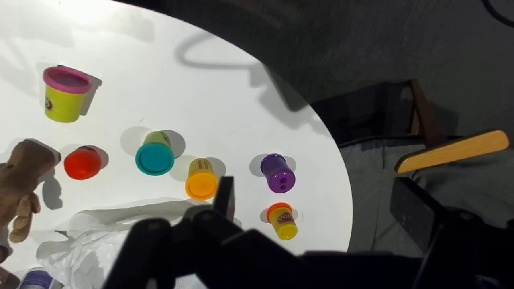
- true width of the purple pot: 0.039 m.
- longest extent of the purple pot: 0.071 m.
